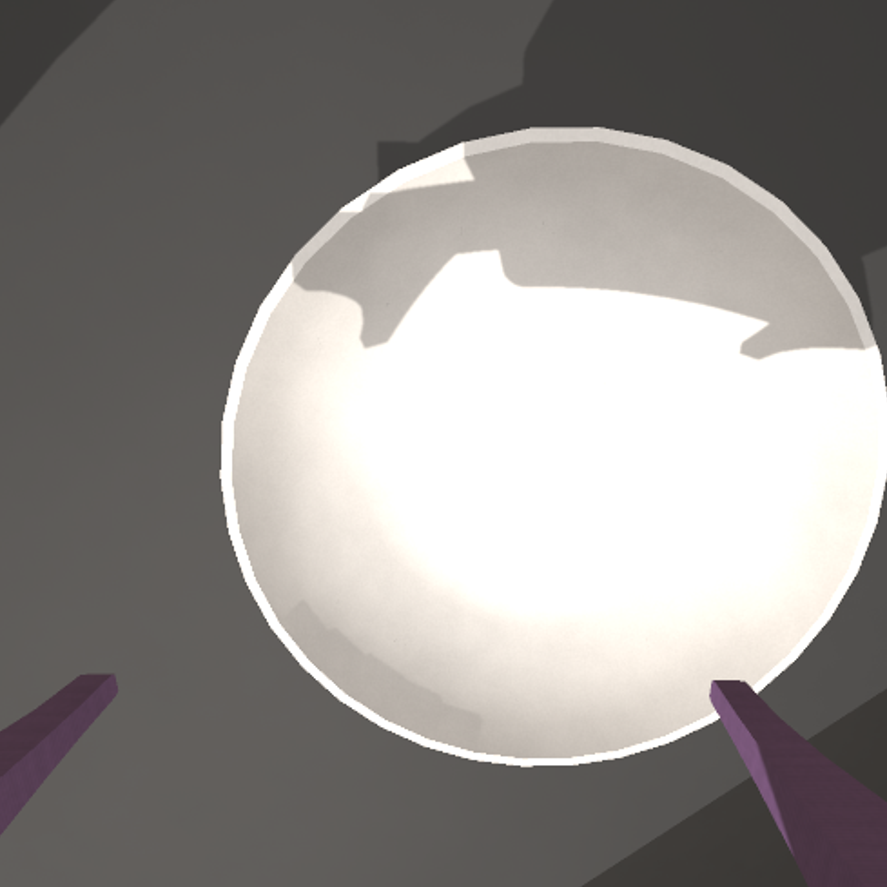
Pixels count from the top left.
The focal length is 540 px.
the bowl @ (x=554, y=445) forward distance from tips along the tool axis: 4.1 inches
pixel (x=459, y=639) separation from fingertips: 4.1 inches
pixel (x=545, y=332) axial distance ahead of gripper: 4.1 inches
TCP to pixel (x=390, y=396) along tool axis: 3.9 inches
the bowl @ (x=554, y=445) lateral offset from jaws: 1.5 inches right
